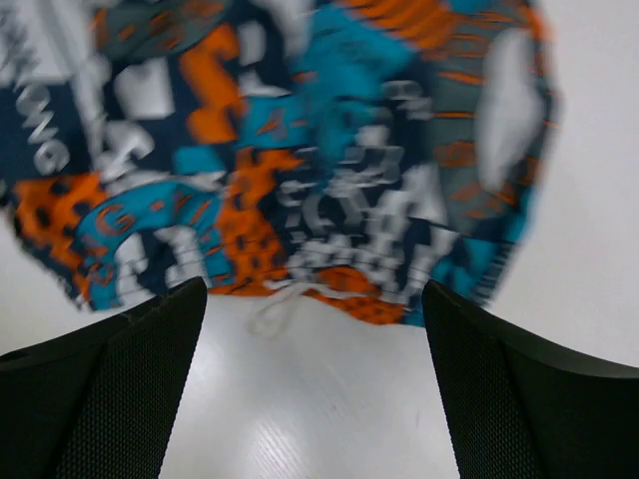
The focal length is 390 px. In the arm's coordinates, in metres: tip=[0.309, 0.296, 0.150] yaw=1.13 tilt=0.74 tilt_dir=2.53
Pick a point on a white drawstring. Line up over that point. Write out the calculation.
White drawstring: at (265, 324)
Spot straight below the gripper: (292, 248)
Error right in the picture: about -0.019 m
Error up in the picture: about -0.065 m
Picture right, in the arm's axes = (cos(yaw), sin(yaw)) = (cos(1.13), sin(1.13)) = (0.427, 0.904)
Picture up, in the arm's axes = (-sin(yaw), cos(yaw)) = (-0.904, 0.427)
Move = error right * picture right + error up * picture up = -0.019 * (0.427, 0.904) + (-0.065) * (-0.904, 0.427) = (0.051, -0.045) m
New position = tip + move = (0.309, 0.296) + (0.051, -0.045) = (0.360, 0.251) m
Distance to move = sqrt(0.051^2 + (-0.045)^2) = 0.068 m
Lined up already (within 0.02 m)? 0.068 >= 0.02, so no
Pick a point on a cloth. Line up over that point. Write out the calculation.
Cloth: at (258, 147)
Spot straight below the gripper: (292, 248)
Error right in the picture: about -0.019 m
Error up in the picture: about 0.059 m
Picture right, in the arm's axes = (cos(yaw), sin(yaw)) = (cos(1.13), sin(1.13)) = (0.427, 0.904)
Picture up, in the arm's axes = (-sin(yaw), cos(yaw)) = (-0.904, 0.427)
Move = error right * picture right + error up * picture up = -0.019 * (0.427, 0.904) + 0.059 * (-0.904, 0.427) = (-0.061, 0.008) m
New position = tip + move = (0.309, 0.296) + (-0.061, 0.008) = (0.248, 0.304) m
Distance to move = sqrt((-0.061)^2 + 0.008^2) = 0.062 m
Lined up already (within 0.02 m)? 0.062 >= 0.02, so no
